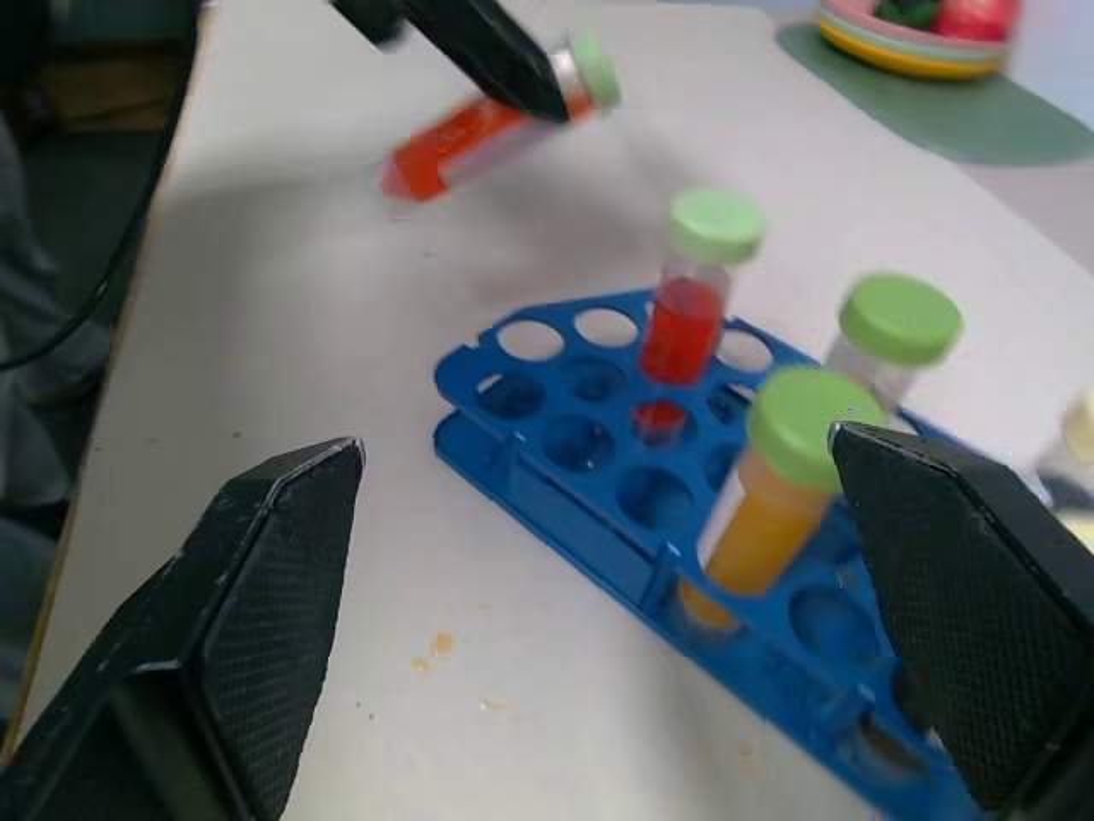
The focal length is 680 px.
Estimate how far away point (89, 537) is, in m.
0.257
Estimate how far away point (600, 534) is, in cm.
23.8
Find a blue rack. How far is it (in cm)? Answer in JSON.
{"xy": [541, 435], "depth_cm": 25.1}
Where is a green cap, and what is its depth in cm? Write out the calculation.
Location: (898, 317)
Edge pixels: (849, 294), (950, 345)
Size in pixels = sqrt((950 - 849)^2 + (345 - 294)^2) = 113 px
Real size ≈ 3.2 cm
Depth = focal length * real size / size in pixels = 680 * 3.2 / 113 = 19.3 cm
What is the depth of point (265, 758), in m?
0.067
